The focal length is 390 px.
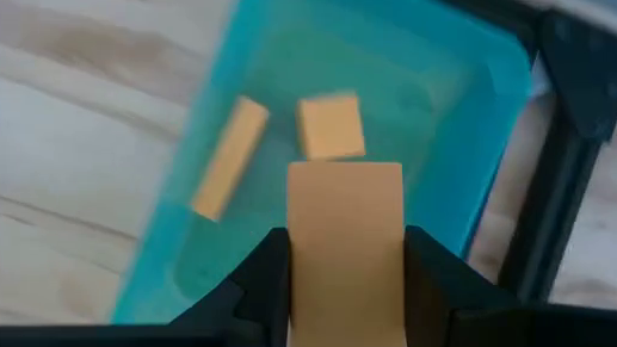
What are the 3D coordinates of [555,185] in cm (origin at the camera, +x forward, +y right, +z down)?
(23.8, 14.8, 0.7)

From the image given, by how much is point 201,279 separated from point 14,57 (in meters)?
0.160

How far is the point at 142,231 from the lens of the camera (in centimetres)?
21.5

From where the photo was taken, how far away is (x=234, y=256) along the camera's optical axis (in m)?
0.222

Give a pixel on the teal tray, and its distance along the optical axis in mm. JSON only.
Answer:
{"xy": [455, 106], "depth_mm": 235}

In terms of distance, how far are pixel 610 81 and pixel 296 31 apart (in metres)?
0.187

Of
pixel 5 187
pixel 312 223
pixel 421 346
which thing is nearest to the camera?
pixel 421 346

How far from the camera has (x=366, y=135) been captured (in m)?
0.232

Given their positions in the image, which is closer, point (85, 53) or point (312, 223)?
point (312, 223)

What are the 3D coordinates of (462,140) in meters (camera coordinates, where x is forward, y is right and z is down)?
(0.220, 0.086, -0.019)

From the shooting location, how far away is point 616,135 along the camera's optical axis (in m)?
0.254

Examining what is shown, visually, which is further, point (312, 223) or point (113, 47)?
point (113, 47)

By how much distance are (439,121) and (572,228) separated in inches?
4.10

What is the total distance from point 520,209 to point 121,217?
0.790 feet

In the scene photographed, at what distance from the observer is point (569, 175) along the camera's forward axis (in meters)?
0.238

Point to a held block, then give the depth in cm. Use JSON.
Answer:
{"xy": [344, 245], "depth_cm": 9.3}

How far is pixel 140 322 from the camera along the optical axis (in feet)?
0.728

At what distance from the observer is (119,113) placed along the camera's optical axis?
21.3 centimetres

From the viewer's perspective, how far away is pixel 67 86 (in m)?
0.209
